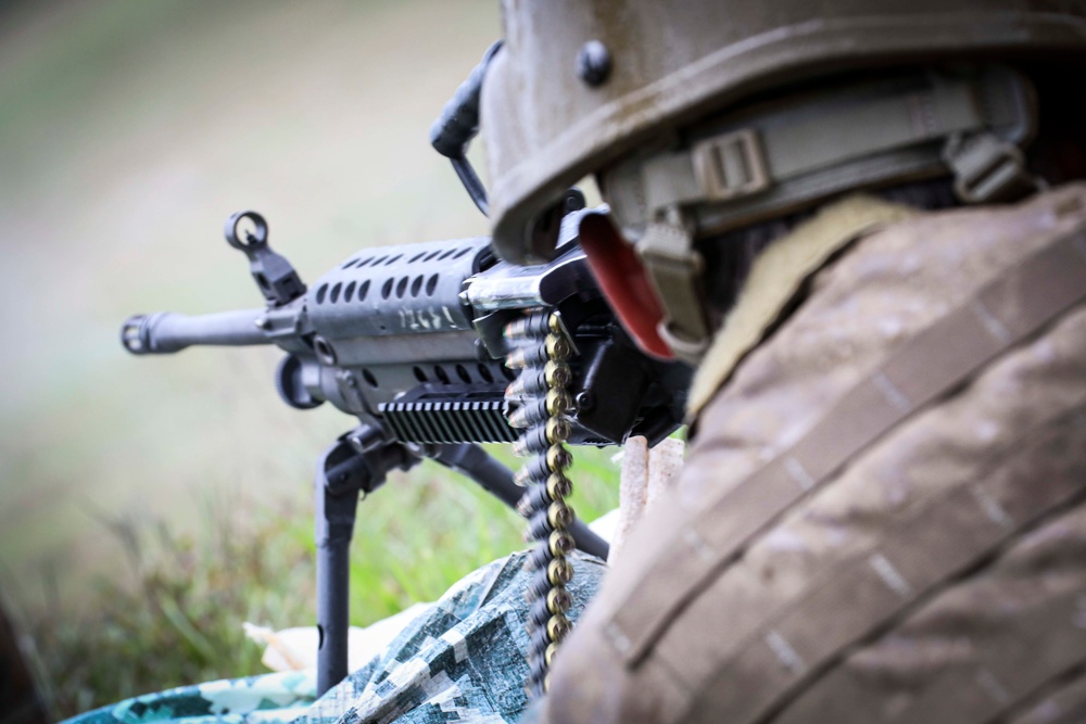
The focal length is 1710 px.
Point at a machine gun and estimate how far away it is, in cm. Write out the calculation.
Position in the image: (442, 381)
Edge pixels: (125, 325), (677, 424)
Size in the image = √((677 − 125)² + (424 − 325)²) = 561 px
Physical size ≈ 45.8 cm
Distance = focal length × physical size / size in the image = 1710 × 45.8 / 561 = 139.6 cm
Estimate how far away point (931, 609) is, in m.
0.838
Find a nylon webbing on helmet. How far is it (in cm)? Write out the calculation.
Position in the image: (816, 168)
Edge pixels: (627, 233), (1027, 97)
Size in the image = √((1027 − 627)² + (233 − 97)²) = 422 px
Physical size ≈ 22.2 cm
Distance = focal length × physical size / size in the image = 1710 × 22.2 / 422 = 90.0 cm
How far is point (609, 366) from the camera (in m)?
1.231
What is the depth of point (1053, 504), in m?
0.837
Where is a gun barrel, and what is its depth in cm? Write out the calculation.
Position in the image: (191, 331)
Edge pixels: (121, 335), (259, 327)
Size in the image = √((259 − 121)² + (335 − 327)²) = 138 px
Physical size ≈ 14.2 cm
Distance = focal length × physical size / size in the image = 1710 × 14.2 / 138 = 176.0 cm
